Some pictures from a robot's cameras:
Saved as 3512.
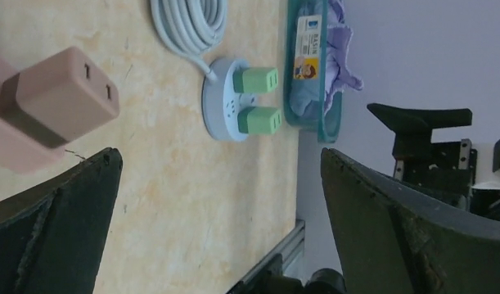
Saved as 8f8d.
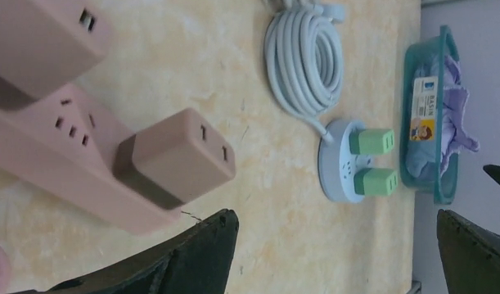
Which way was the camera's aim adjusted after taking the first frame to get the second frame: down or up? Up.
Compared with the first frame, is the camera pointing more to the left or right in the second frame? Left.
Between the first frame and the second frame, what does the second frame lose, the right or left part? Right.
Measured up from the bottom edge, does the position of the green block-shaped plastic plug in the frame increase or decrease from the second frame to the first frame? Increase.
